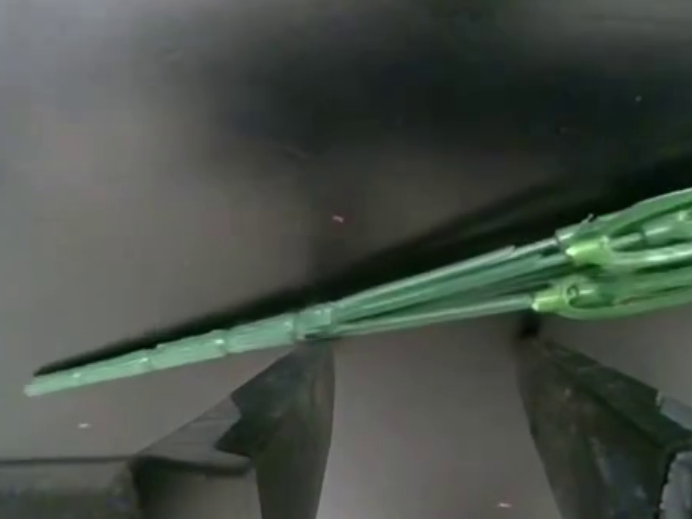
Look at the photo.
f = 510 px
Input: Compare the depth of the spot at (95, 377) and the spot at (580, 192); which is closer to the camera?
Output: the spot at (580, 192)
Input: What depth does the camera see the spot at (276, 145) at, in inches?
Output: ~3.4 inches
Input: The spot at (638, 331) — depth, in inches?
Output: ~3.8 inches
Input: Tell me the distance from the camera to the spot at (596, 44). [inches]
Output: ~2.8 inches
Input: Work out how far the spot at (613, 365) is from the camera's viewpoint. [inches]
Output: ~4.1 inches
Input: Please report the distance between the lens and the spot at (156, 423). [inches]
Output: ~5.6 inches
